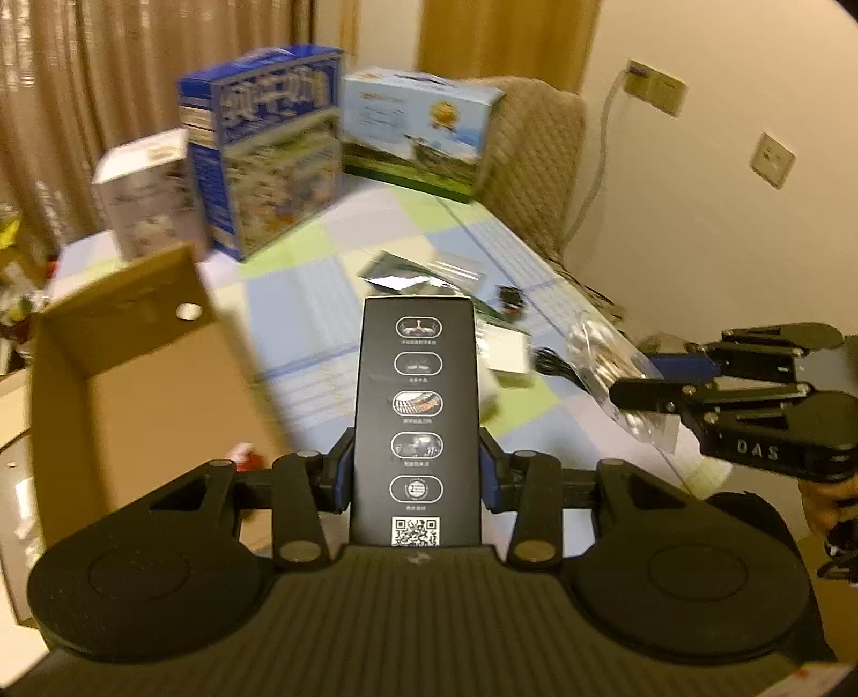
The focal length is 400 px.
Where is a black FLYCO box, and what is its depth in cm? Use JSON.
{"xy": [415, 495], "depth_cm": 11.4}
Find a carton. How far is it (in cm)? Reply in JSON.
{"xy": [260, 115], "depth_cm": 43.1}
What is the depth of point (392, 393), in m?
0.130
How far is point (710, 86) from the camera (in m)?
0.567
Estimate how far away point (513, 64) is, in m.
0.755
